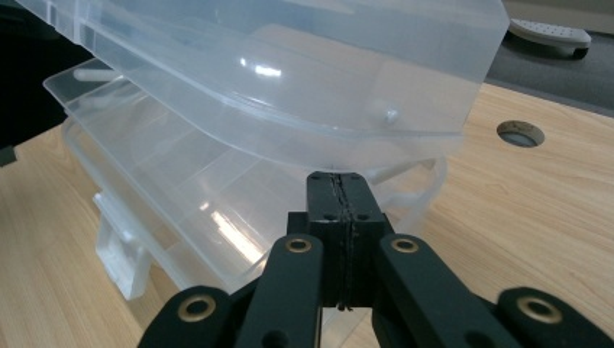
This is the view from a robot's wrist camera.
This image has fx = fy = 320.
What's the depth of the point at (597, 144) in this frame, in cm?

34.6 cm

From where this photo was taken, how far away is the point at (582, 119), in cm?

37.5 cm

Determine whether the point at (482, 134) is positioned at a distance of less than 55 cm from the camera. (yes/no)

Yes

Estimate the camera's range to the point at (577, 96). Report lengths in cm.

130.5 cm

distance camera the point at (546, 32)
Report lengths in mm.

1476 mm

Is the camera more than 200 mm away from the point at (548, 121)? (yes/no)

Yes

